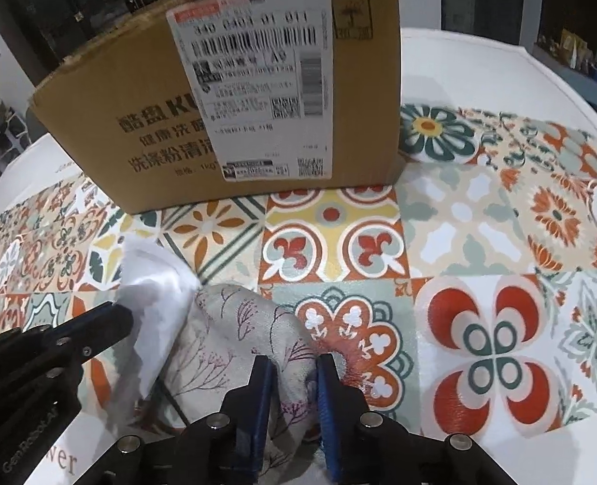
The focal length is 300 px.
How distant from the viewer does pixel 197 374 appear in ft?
0.44

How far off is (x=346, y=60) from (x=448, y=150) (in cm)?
13.5

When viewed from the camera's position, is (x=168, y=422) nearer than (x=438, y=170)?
Yes

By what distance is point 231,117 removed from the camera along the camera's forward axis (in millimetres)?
155

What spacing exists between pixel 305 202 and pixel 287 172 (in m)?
0.03

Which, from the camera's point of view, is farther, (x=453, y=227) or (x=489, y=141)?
(x=489, y=141)

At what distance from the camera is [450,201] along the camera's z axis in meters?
0.19

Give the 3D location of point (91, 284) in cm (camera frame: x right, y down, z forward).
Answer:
(-17.7, 3.0, 20.8)

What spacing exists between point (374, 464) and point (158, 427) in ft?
0.44

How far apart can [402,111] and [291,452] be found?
0.28m

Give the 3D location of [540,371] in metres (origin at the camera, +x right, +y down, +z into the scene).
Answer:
(0.138, 0.065, 0.114)

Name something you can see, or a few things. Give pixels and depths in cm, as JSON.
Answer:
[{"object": "floral pouch", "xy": [235, 334], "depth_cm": 13.1}, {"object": "tiled-pattern worktop", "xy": [505, 242], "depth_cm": 16.2}]

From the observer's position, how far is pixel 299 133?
0.17 m

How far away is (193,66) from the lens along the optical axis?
0.413 feet

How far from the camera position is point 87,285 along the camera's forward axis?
20.8 cm

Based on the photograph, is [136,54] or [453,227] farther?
[453,227]

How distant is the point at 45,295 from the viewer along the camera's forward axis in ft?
0.71

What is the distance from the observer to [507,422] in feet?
0.34
